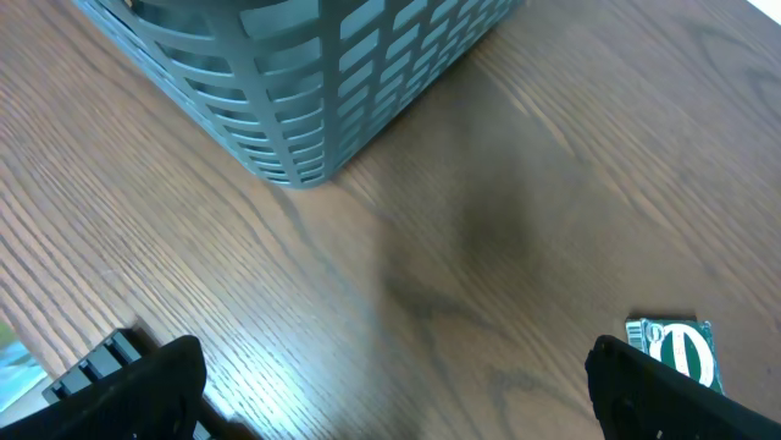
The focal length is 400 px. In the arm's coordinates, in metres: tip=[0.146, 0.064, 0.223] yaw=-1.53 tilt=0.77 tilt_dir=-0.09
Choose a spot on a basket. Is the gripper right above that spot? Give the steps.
Basket: pixel (291, 73)
Going straight down, the gripper lands at: (353, 350)
Gap right in the picture ~ -0.037 m
Gap up in the picture ~ 0.106 m
Picture right, in the arm's axes = (cos(yaw), sin(yaw)) = (cos(-1.53), sin(-1.53)) = (0.041, -0.999)
Picture up, in the arm's axes = (-sin(yaw), cos(yaw)) = (0.999, 0.041)
Move = gap right * picture right + gap up * picture up = -0.037 * (0.041, -0.999) + 0.106 * (0.999, 0.041) = (0.104, 0.041) m
Target = tip + move = (0.146, 0.064) + (0.104, 0.041) = (0.250, 0.105) m
Distance to move = sqrt(0.104**2 + 0.041**2) = 0.112 m
Lined up (within 0.02 m)? 0.112 >= 0.02, so no
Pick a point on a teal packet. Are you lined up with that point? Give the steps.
Teal packet: pixel (676, 341)
Going straight down, the gripper lands at: (353, 350)
Gap right in the picture ~ 0.268 m
Gap up in the picture ~ 0.009 m
Picture right, in the arm's axes = (cos(yaw), sin(yaw)) = (cos(-1.53), sin(-1.53)) = (0.041, -0.999)
Picture up, in the arm's axes = (-sin(yaw), cos(yaw)) = (0.999, 0.041)
Move = gap right * picture right + gap up * picture up = 0.268 * (0.041, -0.999) + 0.009 * (0.999, 0.041) = (0.020, -0.267) m
Target = tip + move = (0.146, 0.064) + (0.020, -0.267) = (0.166, -0.203) m
Distance to move = sqrt(0.020**2 + (-0.267)**2) = 0.268 m
Lined up (within 0.02 m)? 0.268 >= 0.02, so no
